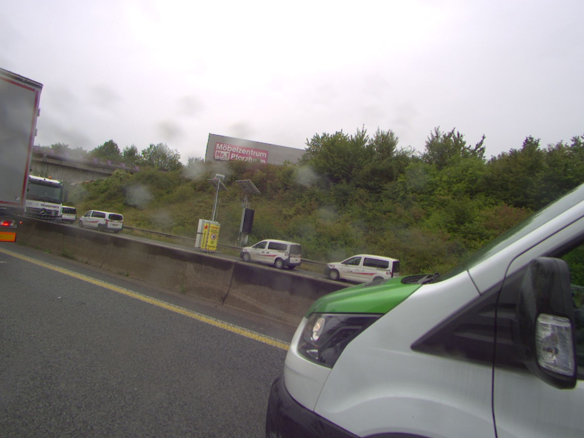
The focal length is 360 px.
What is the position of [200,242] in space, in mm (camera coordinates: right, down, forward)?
(-7404, 1849, 28671)

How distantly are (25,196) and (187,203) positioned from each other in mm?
38569

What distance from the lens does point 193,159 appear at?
249 feet

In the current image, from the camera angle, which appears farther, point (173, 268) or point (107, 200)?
point (107, 200)

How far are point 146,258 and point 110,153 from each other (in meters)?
77.0

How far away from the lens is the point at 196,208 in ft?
143

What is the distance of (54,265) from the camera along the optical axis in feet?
26.5

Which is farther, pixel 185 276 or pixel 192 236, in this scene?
pixel 192 236

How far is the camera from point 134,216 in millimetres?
42878

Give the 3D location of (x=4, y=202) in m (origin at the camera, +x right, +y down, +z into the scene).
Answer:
(-6.25, -0.34, 7.61)

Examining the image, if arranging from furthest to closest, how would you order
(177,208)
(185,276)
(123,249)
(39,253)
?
(177,208) → (39,253) → (123,249) → (185,276)

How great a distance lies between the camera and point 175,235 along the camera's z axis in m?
32.7

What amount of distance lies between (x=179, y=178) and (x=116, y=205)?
1008 cm

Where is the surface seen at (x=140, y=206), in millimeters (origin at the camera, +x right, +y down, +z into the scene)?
(-19884, -1566, 46543)

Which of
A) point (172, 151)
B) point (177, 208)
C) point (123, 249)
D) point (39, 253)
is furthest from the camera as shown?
point (172, 151)

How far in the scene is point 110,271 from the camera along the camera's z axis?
843 centimetres

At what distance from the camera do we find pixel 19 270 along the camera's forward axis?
24.7ft

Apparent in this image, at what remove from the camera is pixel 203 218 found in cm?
3524

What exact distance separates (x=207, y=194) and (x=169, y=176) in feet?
28.5

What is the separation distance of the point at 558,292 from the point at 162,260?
303 inches

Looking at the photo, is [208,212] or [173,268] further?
[208,212]

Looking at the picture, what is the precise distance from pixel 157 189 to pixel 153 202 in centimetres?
203

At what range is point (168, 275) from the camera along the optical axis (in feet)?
25.2
